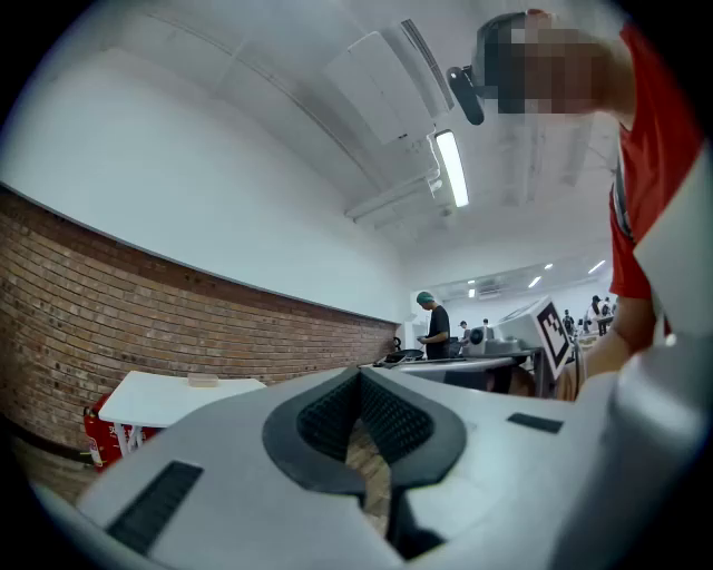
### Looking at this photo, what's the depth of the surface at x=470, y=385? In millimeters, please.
95

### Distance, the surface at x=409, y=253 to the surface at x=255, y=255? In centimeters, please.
315.8

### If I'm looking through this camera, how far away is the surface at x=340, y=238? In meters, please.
2.120

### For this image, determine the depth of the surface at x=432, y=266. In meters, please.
3.266

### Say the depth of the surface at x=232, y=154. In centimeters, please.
105.1

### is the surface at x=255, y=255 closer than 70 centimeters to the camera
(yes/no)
No

